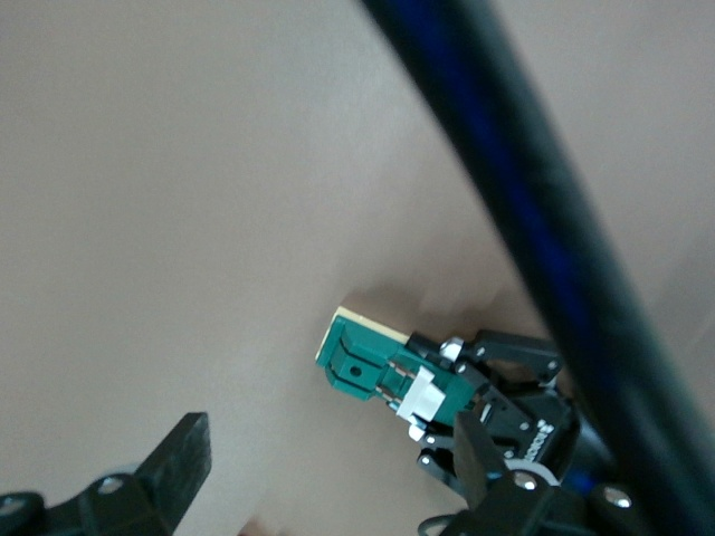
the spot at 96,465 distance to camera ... 416mm
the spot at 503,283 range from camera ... 327mm
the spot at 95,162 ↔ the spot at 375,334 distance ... 259mm
